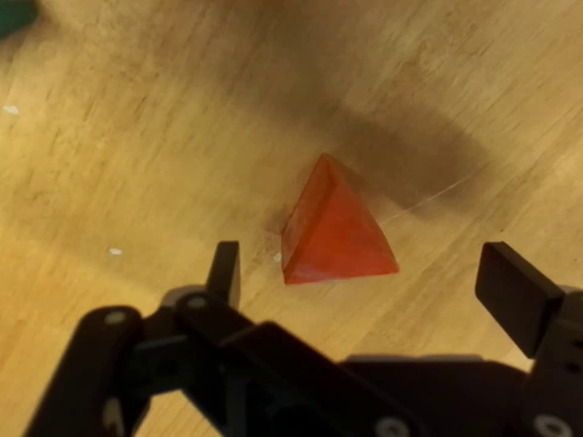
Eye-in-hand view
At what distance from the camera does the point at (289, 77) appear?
179 mm
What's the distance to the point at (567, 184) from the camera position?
208 mm
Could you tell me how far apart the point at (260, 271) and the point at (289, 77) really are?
93 mm
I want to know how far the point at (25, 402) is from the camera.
250 mm
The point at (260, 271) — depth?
219 mm
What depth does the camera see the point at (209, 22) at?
168 mm
